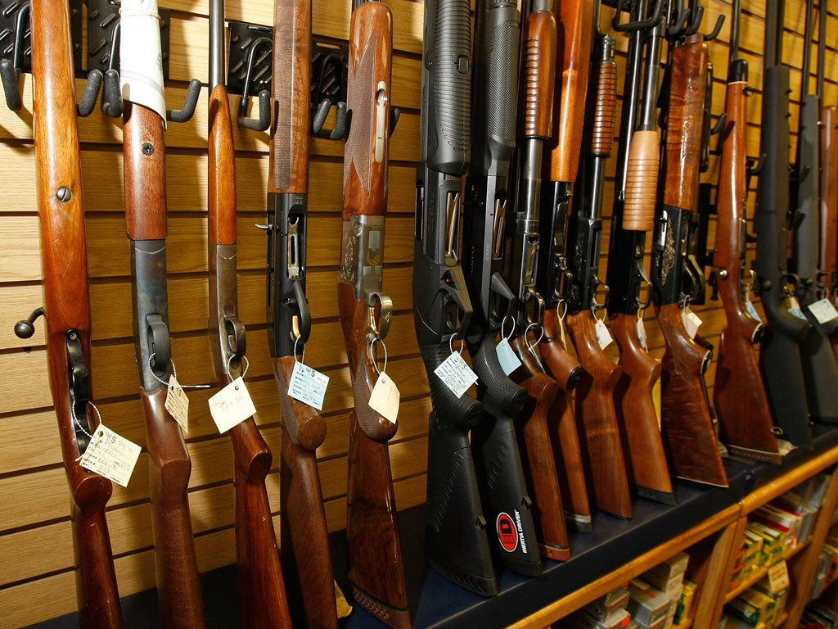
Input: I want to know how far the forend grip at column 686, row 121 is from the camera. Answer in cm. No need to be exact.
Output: 149 cm
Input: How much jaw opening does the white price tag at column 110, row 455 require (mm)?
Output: 50 mm
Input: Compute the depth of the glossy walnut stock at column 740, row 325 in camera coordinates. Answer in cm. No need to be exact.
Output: 161 cm
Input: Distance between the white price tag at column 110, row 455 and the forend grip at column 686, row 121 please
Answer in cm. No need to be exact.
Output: 109 cm
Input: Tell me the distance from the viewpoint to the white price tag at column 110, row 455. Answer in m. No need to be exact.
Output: 0.96 m
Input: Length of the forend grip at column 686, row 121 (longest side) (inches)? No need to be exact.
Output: 12 in
